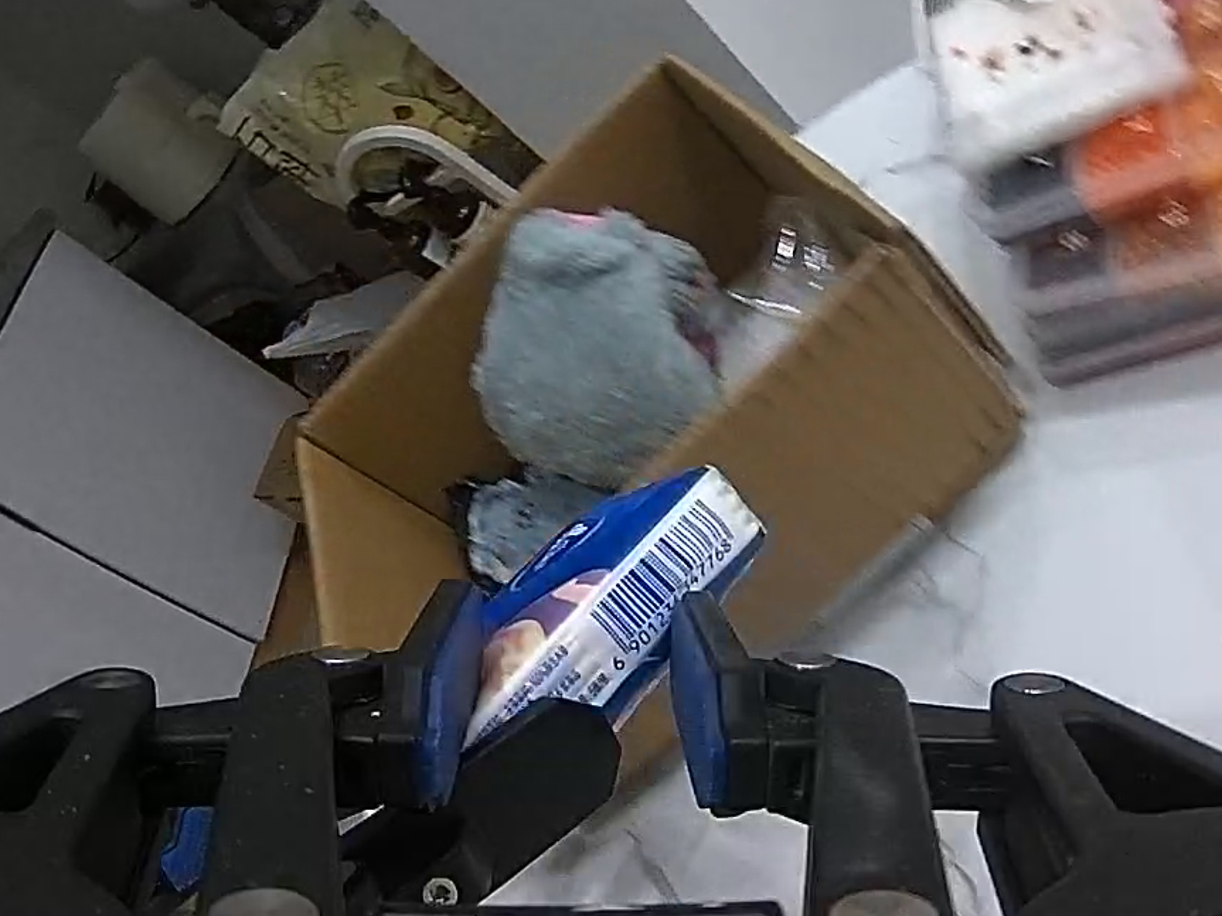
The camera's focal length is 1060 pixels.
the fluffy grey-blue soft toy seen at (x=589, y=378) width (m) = 0.08
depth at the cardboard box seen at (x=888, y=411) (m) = 0.26
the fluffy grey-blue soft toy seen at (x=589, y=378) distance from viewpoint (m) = 0.33
